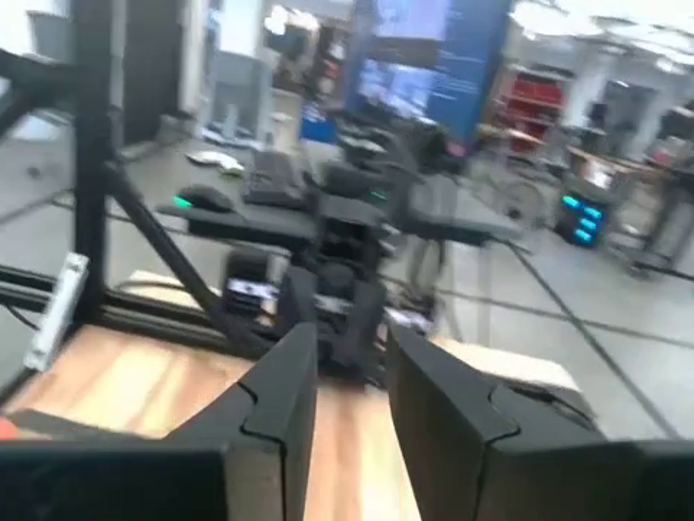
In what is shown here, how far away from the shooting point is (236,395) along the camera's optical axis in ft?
0.227

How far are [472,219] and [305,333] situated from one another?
40.70 inches

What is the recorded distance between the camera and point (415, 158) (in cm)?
61.6

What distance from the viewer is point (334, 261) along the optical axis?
0.416 meters

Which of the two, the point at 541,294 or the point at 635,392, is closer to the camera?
the point at 635,392

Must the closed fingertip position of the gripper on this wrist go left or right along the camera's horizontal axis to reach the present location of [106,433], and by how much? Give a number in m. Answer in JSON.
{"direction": "left", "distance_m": 0.259}

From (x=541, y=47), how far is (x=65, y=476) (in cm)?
572.6

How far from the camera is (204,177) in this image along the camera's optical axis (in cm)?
111.5

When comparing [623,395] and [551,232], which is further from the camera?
[551,232]

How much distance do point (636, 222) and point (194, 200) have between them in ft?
16.777

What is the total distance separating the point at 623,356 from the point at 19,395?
3152mm

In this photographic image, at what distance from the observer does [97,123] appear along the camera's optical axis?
0.533 metres

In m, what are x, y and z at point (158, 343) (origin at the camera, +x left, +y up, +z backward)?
(0.264, -0.116, -0.637)

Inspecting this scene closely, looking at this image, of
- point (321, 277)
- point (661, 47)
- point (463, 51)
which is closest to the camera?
point (321, 277)

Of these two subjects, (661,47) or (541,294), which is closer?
(541,294)

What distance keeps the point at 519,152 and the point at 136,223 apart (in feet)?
17.168

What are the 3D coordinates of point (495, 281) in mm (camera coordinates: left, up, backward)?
(-1069, -153, -3511)

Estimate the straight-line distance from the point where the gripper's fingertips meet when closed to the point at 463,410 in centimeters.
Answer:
4.5

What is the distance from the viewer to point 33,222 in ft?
8.654

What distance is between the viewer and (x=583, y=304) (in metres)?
3.476

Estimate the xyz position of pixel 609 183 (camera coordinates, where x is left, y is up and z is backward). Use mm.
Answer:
(-2526, 748, -4740)

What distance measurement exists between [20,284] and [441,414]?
760mm

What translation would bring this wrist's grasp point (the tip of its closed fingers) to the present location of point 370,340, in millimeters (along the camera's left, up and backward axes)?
(-18, -50, -295)

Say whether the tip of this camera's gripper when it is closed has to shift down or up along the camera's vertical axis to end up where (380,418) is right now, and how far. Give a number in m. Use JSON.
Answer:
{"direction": "down", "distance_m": 0.186}

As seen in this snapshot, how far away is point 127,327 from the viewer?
64.2cm

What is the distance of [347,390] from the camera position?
2.136 feet

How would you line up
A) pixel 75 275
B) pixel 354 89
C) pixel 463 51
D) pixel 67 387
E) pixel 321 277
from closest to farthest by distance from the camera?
pixel 321 277 → pixel 67 387 → pixel 75 275 → pixel 463 51 → pixel 354 89
